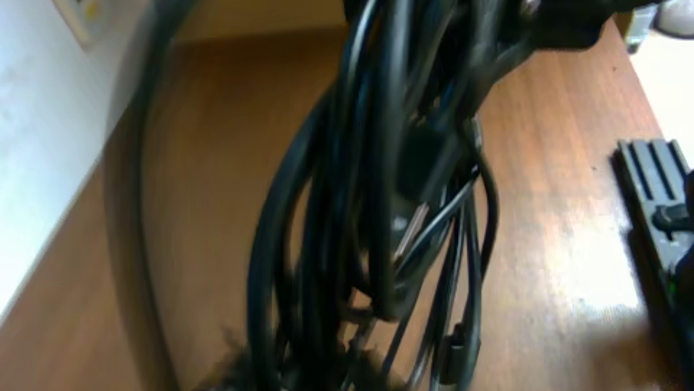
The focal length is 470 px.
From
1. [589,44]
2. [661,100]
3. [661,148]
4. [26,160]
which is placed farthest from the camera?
[661,100]

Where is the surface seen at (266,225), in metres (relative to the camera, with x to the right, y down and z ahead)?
(-0.015, 0.006, 0.087)

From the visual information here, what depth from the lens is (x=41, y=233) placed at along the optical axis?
0.622 metres

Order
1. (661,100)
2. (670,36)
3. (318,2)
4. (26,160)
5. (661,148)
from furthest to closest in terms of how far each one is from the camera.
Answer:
(670,36), (661,100), (318,2), (26,160), (661,148)

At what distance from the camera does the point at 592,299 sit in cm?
47.4

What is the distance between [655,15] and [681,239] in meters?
2.029

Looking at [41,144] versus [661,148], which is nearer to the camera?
[661,148]

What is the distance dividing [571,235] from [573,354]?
136 mm

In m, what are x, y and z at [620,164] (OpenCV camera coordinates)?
(0.317, -0.036, 0.567)

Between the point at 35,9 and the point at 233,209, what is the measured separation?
0.392m

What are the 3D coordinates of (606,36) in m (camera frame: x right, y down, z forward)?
(0.392, -0.240, 0.743)

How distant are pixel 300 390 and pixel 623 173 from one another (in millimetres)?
575

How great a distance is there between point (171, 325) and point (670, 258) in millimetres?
516

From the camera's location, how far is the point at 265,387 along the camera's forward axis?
0.085 m

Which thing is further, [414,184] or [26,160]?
[26,160]

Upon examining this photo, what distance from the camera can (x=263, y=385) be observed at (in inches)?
3.34

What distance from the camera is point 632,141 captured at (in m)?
0.573

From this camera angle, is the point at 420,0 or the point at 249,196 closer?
the point at 420,0

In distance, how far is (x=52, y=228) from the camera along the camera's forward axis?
0.642 m

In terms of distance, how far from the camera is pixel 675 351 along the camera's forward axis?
43.1 centimetres

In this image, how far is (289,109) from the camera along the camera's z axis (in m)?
0.744

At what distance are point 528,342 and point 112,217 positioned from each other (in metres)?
0.554

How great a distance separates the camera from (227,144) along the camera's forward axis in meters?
0.714
